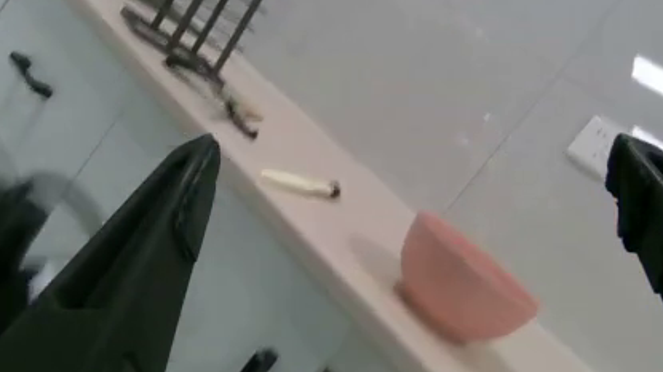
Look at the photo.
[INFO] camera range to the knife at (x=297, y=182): 554 mm
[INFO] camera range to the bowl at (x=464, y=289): 425 mm
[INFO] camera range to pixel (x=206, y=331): 504 mm
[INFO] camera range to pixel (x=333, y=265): 431 mm
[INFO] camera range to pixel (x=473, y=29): 1077 mm
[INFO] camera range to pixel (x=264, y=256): 480 mm
